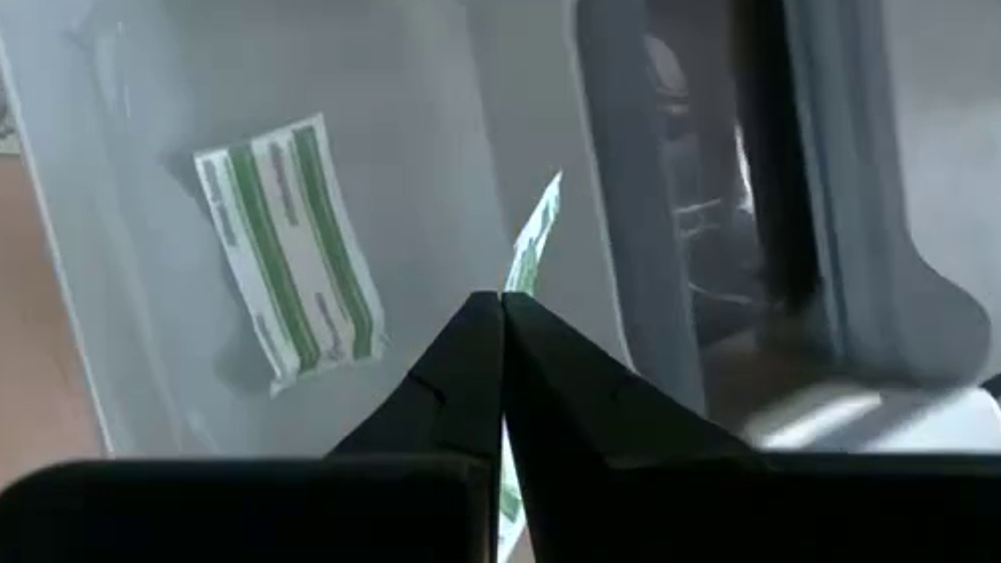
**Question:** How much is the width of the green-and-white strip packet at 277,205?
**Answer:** Around 3.8 centimetres, I'd say.

